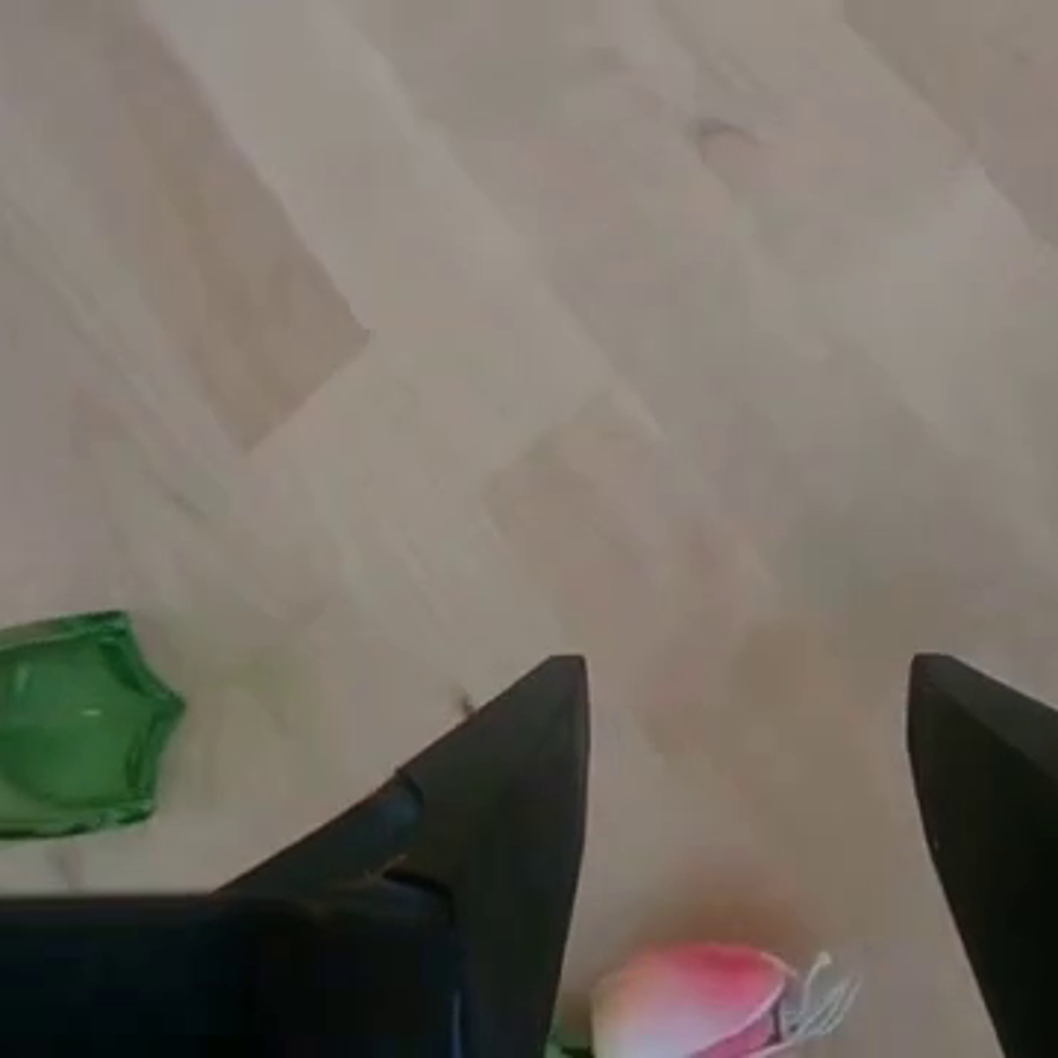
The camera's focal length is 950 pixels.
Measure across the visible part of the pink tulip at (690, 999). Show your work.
Real span ≈ 6.1 cm
Edge pixels: (595, 999), (853, 999)
Span in the image = 853 − 595 = 258 px
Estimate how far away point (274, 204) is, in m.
0.26
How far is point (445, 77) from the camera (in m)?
0.25
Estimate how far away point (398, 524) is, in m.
0.25
